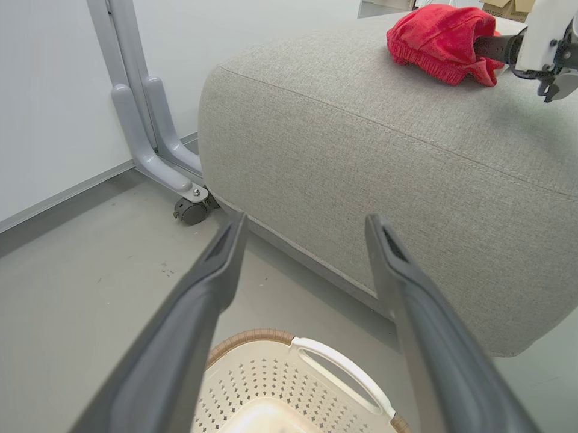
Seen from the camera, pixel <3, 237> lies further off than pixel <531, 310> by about 27.9 cm.
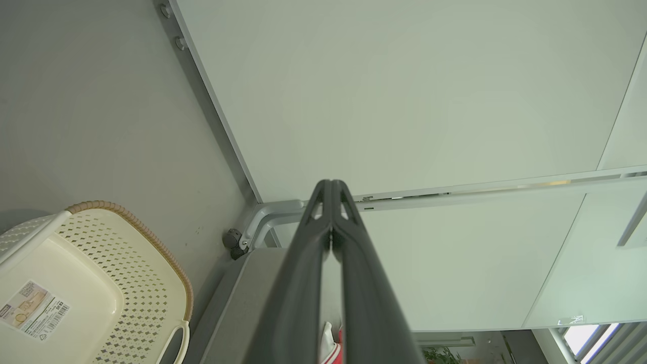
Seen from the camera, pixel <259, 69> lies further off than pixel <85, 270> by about 27.4 cm.
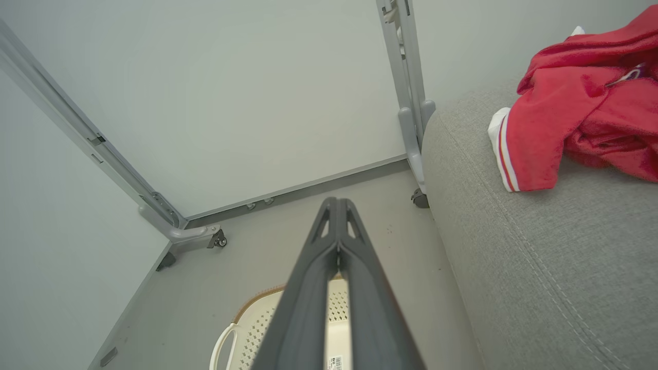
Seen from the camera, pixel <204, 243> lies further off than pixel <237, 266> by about 17.9 cm.
